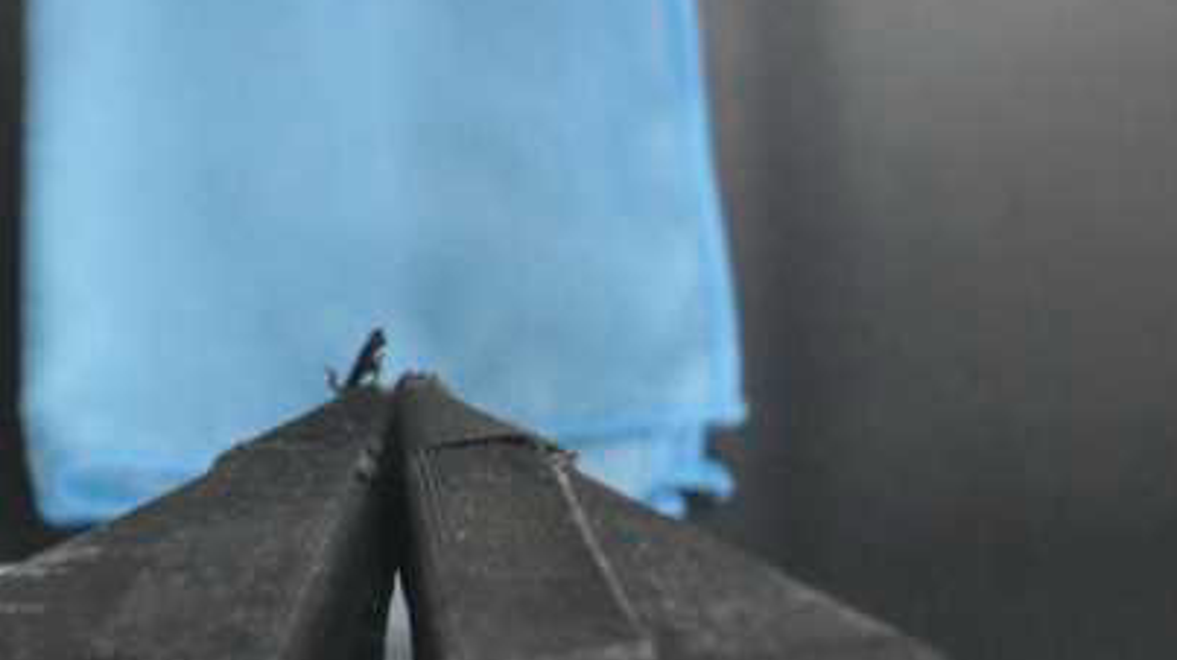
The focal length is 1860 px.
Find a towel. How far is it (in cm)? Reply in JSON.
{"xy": [375, 153], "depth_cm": 39.8}
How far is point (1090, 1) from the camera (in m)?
0.417
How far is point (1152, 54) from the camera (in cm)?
41.3
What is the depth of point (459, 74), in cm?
40.3
